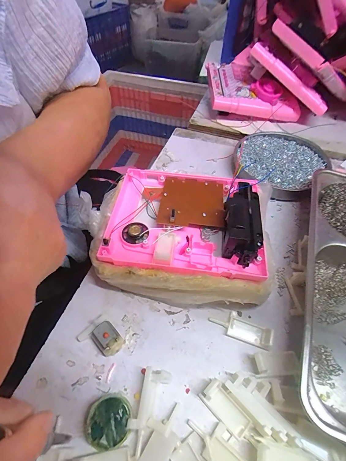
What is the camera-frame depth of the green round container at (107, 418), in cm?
18.6
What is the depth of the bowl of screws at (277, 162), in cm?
37.2
